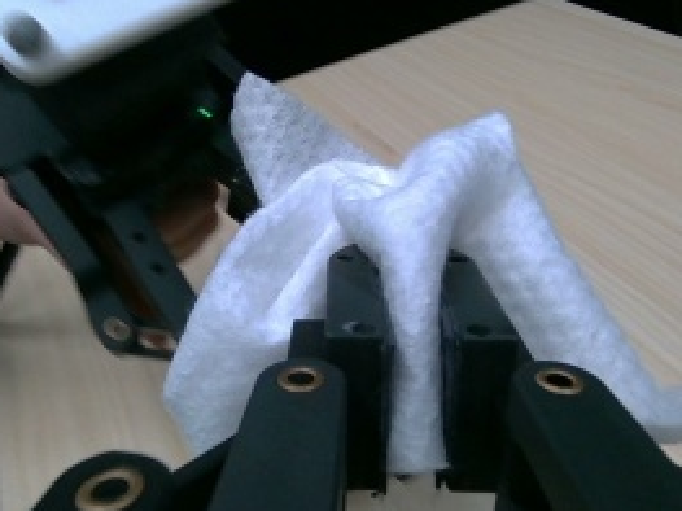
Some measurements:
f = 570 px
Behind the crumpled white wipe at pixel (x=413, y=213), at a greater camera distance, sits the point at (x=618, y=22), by 468 millimeters.
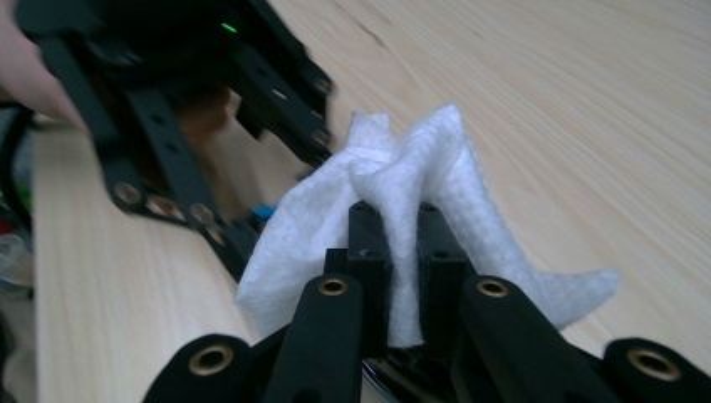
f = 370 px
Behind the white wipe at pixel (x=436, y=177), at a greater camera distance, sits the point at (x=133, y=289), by 72 millimeters.
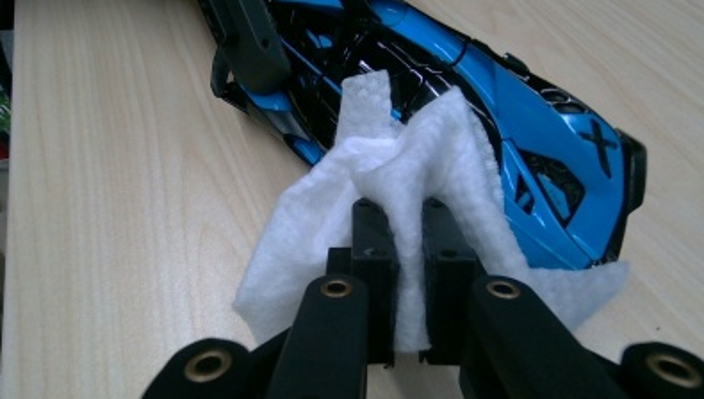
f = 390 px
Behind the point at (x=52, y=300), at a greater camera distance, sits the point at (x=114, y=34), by 80 millimeters.
